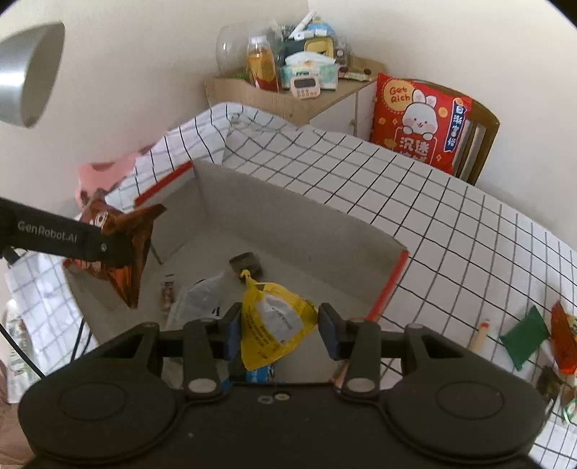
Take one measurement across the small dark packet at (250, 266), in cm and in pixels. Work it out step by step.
Real span ~ 3.1 cm
Edges: (235, 272), (260, 263)
Span in the image = sqrt((260 - 235)**2 + (272 - 263)**2) = 27 px
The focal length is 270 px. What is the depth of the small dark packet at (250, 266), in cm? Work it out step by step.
Depth = focal length * real span / span in the image = 270 * 3.1 / 27 = 31.0 cm
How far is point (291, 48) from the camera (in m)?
0.661
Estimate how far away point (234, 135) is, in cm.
50.5
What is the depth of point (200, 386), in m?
0.056
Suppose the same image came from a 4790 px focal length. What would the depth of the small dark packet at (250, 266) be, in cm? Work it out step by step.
Depth = focal length * real span / span in the image = 4790 * 3.1 / 27 = 550.0 cm
